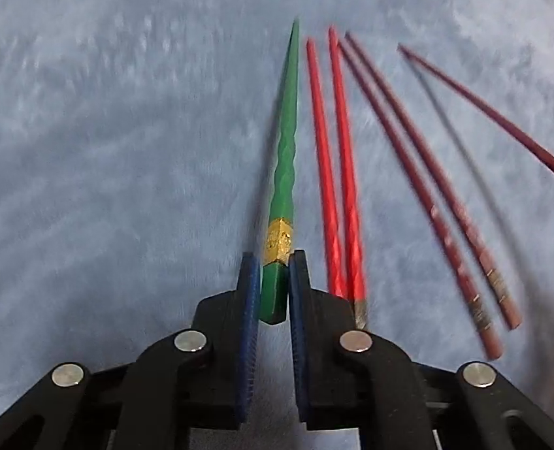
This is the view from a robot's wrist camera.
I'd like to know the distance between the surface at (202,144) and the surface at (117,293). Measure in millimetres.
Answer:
95 millimetres
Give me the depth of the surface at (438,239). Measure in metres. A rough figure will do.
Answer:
0.22 metres
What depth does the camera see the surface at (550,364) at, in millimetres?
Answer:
202 millimetres
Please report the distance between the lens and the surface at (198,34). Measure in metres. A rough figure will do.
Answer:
0.25 metres
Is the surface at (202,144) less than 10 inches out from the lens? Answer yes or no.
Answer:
yes
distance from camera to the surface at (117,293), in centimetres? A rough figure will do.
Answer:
18 centimetres
